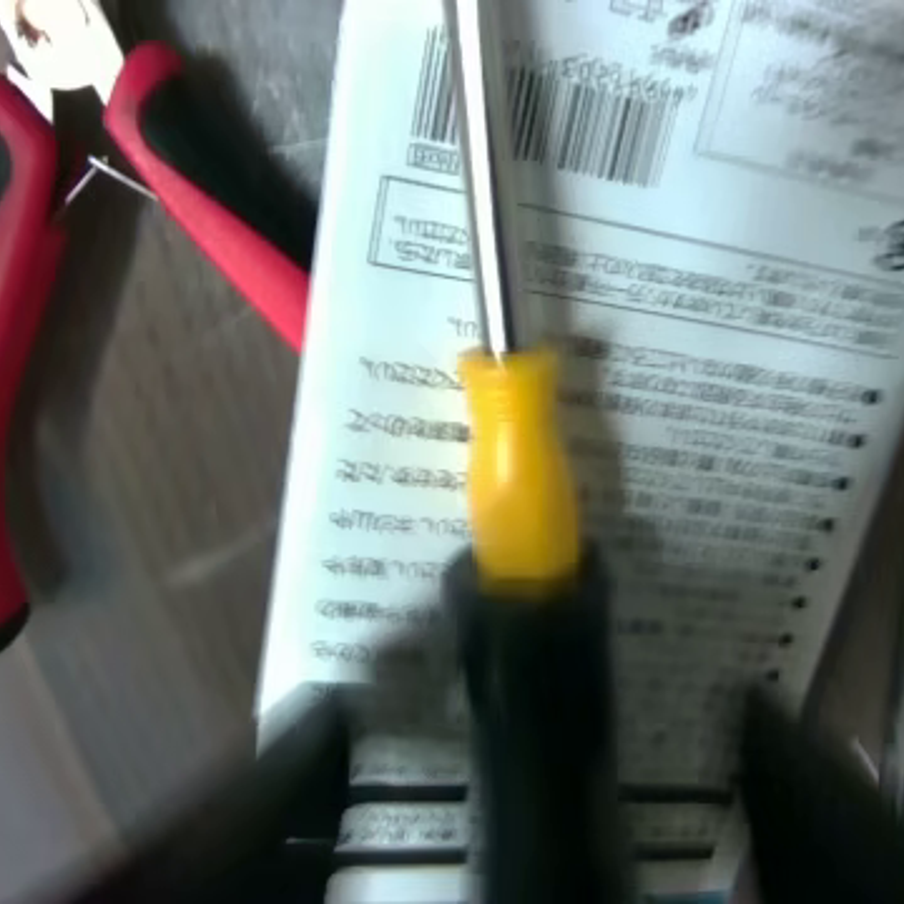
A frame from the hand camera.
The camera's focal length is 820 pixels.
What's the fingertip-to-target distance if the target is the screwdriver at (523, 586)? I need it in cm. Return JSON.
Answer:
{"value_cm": 2.3}
